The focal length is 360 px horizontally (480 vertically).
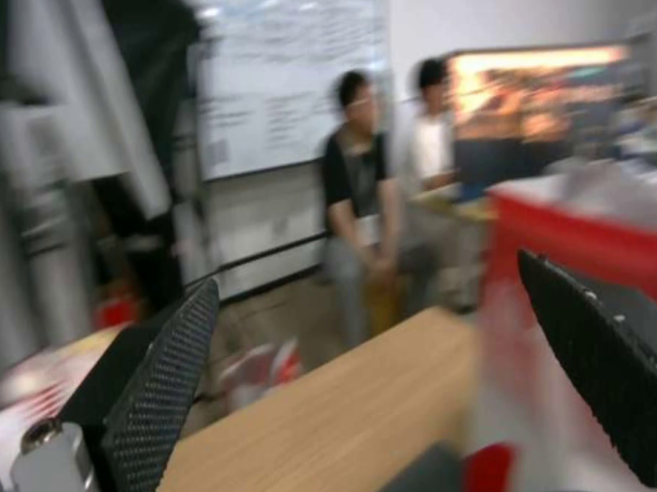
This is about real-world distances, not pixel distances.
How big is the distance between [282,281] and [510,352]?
2484 mm

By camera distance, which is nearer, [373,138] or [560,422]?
[560,422]

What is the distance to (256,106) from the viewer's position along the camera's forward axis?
86.14 inches

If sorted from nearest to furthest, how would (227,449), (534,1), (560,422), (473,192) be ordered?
(560,422) → (227,449) → (473,192) → (534,1)

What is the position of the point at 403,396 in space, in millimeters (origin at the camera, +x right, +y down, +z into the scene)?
(126, 188, 595)

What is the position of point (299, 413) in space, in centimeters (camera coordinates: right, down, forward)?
(-4.8, 20.6, 59.1)

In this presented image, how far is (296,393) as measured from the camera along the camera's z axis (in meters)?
0.630

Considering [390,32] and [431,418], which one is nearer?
[431,418]

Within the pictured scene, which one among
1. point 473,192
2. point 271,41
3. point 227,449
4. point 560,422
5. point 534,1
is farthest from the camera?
point 534,1

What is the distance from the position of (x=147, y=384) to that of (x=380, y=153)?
1760 millimetres

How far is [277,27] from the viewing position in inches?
85.73

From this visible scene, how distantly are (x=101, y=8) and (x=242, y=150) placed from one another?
52.65 inches

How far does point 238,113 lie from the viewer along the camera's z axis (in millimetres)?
2143

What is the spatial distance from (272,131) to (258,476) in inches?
76.58

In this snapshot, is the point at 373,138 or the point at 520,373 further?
the point at 373,138

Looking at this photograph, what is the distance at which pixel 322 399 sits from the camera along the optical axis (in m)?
0.611

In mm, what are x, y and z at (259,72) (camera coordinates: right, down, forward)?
(-416, -782, 2164)

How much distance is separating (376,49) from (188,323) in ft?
8.904

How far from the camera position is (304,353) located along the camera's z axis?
6.747 ft

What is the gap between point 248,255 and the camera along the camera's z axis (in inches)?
100.04

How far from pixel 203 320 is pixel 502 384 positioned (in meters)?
0.290

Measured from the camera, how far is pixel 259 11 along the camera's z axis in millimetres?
2111

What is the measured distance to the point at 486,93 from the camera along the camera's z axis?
127.8cm
